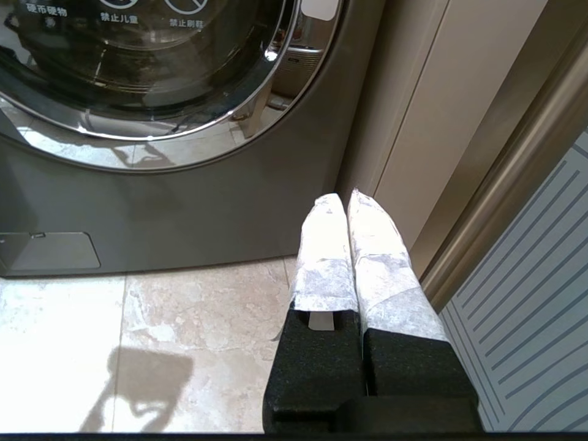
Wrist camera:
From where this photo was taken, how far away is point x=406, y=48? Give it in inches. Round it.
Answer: roughly 22 inches
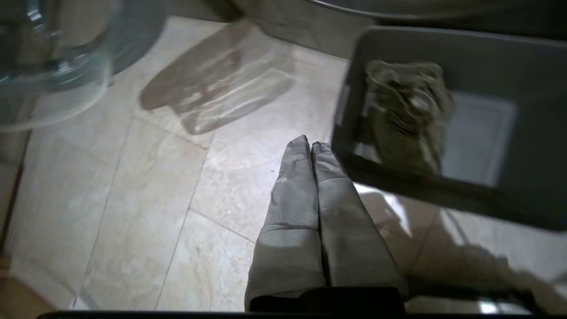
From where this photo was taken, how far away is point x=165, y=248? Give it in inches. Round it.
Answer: roughly 37 inches
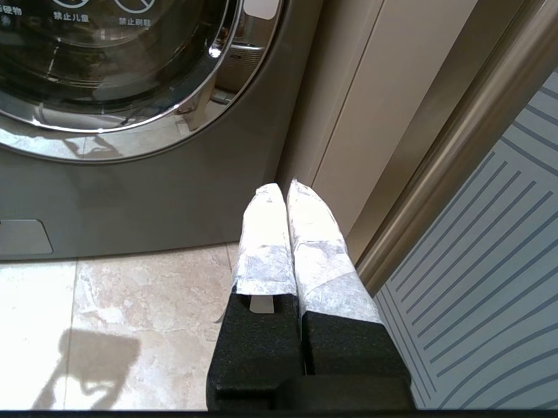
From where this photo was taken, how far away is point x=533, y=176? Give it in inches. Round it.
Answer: roughly 10 inches
